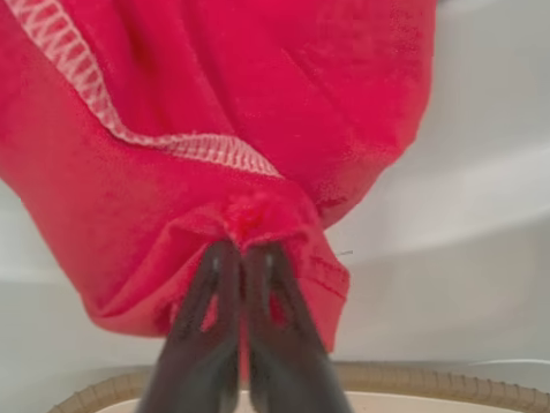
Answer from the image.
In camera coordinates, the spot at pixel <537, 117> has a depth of 5.9 inches.
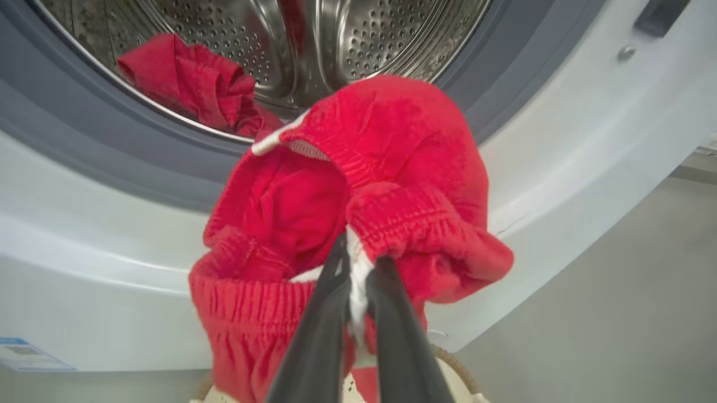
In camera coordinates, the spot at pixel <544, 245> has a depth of 8.8 inches.
